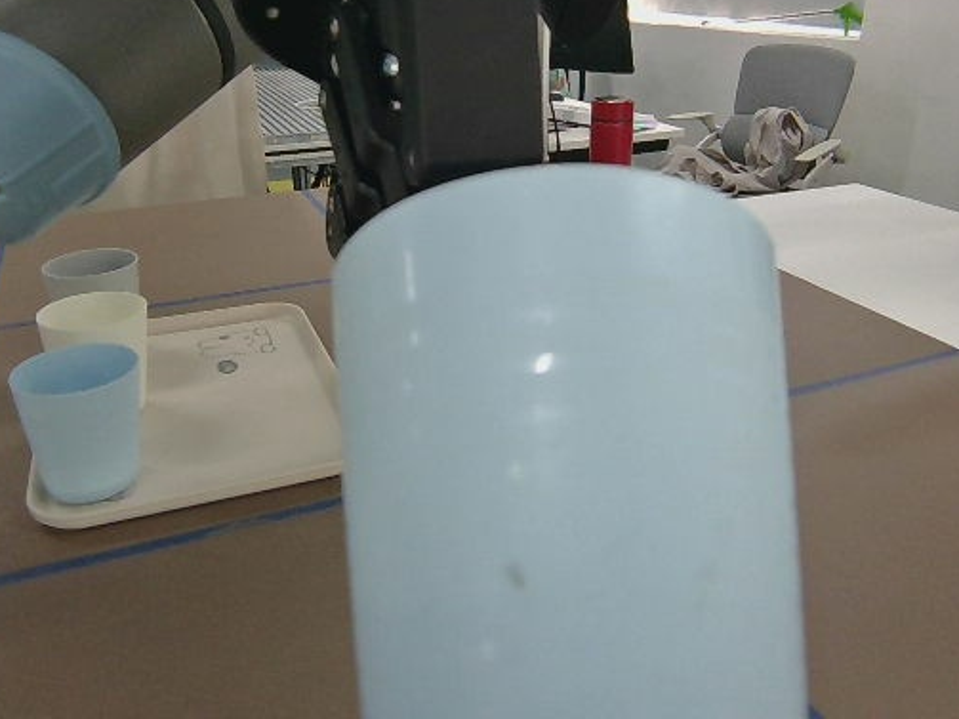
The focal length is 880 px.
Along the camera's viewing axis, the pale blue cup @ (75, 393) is 52 cm out.
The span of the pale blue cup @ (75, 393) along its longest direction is 10 cm.
